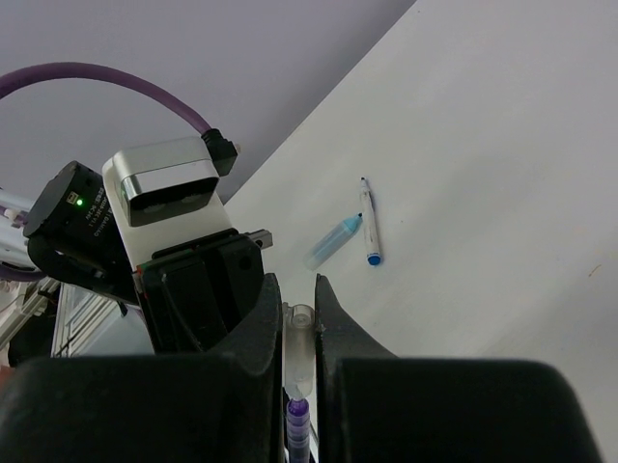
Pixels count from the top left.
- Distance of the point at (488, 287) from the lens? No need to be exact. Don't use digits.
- thirty-six centimetres
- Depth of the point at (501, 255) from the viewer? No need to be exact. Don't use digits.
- thirty-seven centimetres
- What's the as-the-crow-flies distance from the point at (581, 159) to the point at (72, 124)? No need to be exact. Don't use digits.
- seventy-one centimetres
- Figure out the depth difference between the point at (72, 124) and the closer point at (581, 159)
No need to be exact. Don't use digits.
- twenty-six centimetres
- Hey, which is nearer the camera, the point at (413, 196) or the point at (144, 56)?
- the point at (413, 196)
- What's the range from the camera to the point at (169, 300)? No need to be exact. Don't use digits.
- eighteen centimetres
